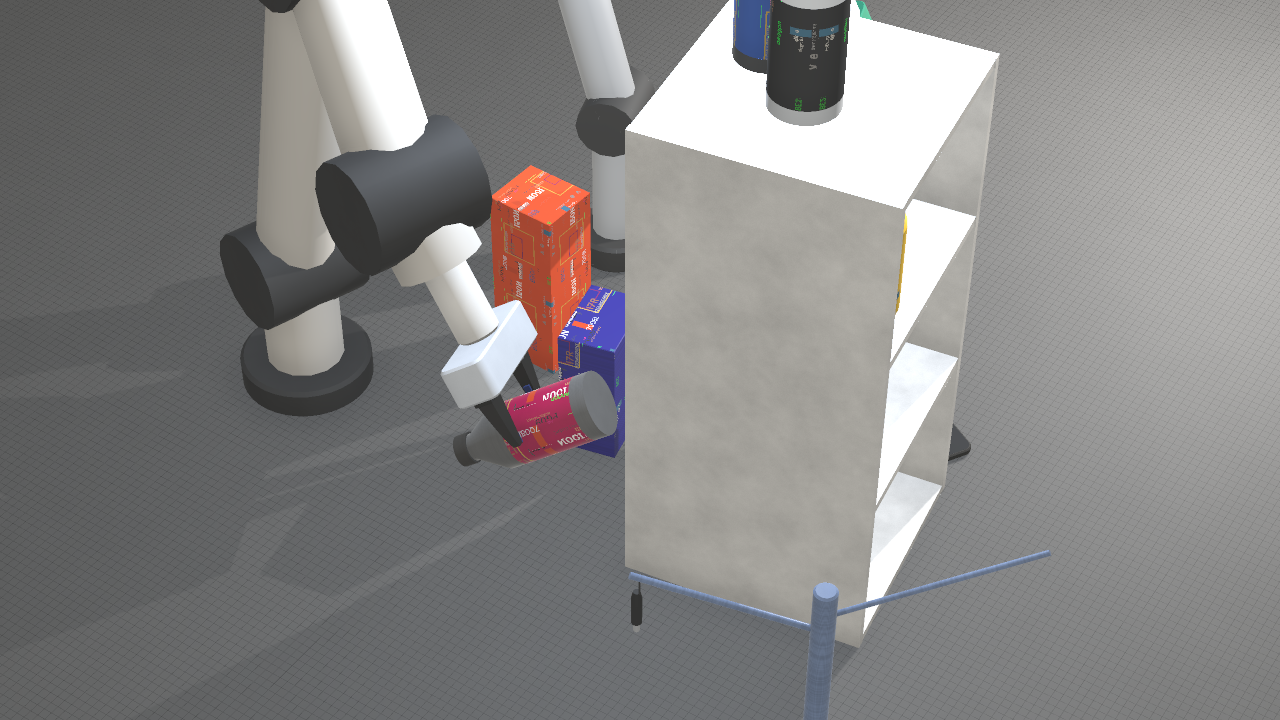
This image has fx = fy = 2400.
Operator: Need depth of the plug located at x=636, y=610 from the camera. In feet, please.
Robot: The plug located at x=636, y=610 sits about 6.5 ft away.
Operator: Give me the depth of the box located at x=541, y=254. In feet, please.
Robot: It's roughly 8.2 ft from the lens.
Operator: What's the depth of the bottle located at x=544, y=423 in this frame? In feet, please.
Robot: Close to 7.0 ft.
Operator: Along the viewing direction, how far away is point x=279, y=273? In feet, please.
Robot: About 7.9 ft from the camera.
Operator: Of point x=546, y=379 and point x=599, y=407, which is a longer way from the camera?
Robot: Point x=546, y=379, by depth.
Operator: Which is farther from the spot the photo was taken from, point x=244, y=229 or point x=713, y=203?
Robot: Point x=244, y=229.
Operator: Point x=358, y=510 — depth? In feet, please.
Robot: About 8.0 ft from the camera.
